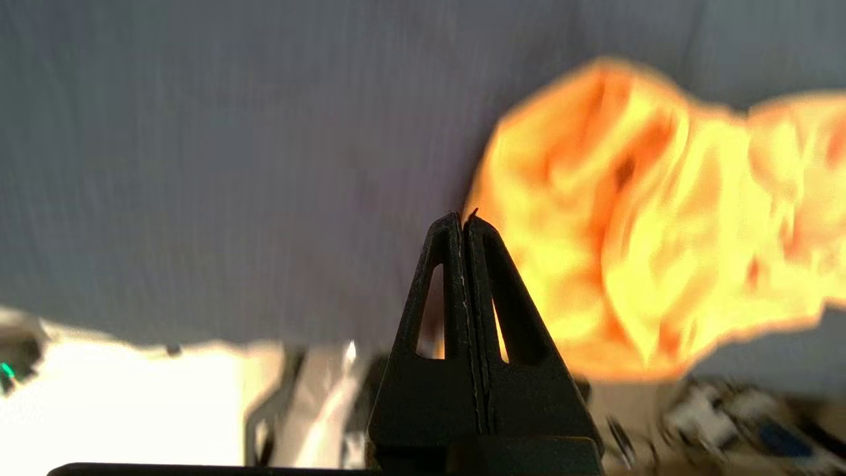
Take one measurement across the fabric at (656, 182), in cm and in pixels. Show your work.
Physical size ≈ 17.2 cm
Edge pixels: (656, 73), (656, 377)
Size in pixels = 377 - 73 = 304 px
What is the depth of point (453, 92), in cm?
19.4
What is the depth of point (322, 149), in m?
0.184
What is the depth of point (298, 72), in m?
0.173
